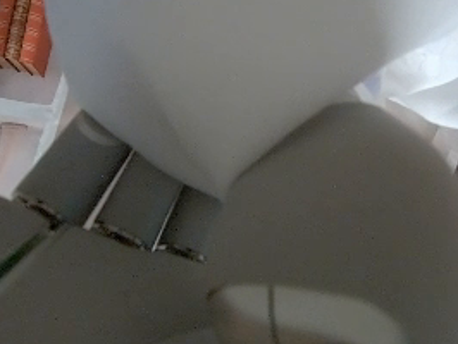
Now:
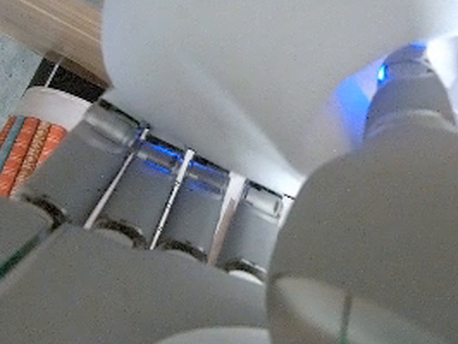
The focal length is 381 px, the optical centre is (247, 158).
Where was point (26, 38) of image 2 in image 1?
out of view
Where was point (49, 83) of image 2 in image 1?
out of view
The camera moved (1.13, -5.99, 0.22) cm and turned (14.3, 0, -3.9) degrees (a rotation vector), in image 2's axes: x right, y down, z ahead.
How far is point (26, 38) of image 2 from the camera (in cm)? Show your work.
Match in image 1: out of view, so can't triangulate
Depth ≈ 50.8 cm
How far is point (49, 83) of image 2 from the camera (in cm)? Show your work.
Match in image 1: out of view, so can't triangulate
Depth ≈ 54.8 cm
